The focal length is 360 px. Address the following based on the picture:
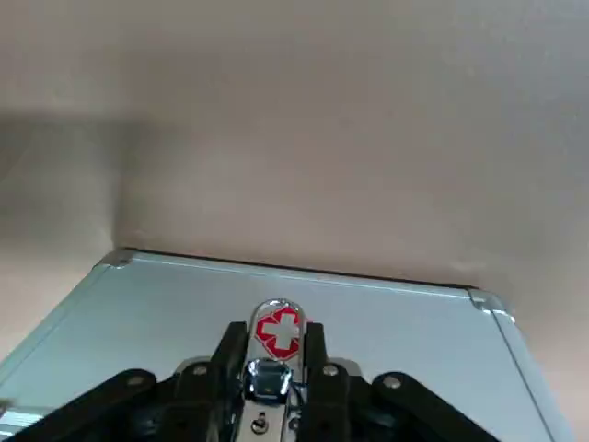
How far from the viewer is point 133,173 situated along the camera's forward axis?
8.03 inches

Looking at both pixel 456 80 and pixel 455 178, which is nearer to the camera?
pixel 456 80

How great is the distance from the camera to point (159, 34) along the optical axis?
16.3 cm

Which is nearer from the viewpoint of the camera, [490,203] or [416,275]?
[490,203]

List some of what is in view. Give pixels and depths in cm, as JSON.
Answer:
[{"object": "metal latch", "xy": [280, 332], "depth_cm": 16.4}]

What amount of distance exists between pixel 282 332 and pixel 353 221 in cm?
7.5

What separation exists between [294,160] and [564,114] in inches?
4.99

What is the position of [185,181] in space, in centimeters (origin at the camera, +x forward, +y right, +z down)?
(20.3, -6.3, -2.5)

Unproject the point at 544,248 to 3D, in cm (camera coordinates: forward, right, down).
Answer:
(19.7, 13.8, 1.2)

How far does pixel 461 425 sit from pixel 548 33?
15.4 centimetres

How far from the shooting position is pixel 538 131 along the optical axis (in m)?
0.165

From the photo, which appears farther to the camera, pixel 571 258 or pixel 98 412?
pixel 571 258

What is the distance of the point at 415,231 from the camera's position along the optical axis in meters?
0.202

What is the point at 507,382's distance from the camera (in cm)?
15.8

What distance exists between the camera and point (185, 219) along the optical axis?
21.6cm

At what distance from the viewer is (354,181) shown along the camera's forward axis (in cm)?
19.0

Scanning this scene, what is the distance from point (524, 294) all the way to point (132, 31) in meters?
0.256

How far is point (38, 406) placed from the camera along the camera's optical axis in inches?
5.51
